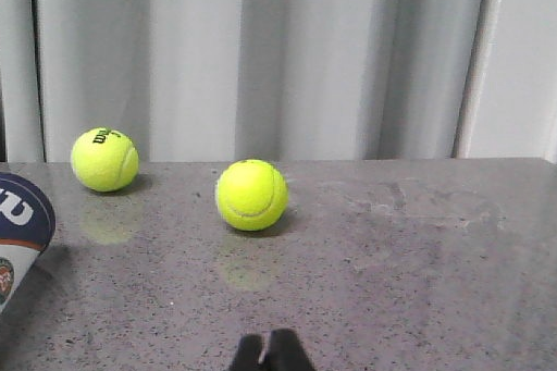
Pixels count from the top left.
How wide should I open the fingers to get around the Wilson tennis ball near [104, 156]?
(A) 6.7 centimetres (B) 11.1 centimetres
A

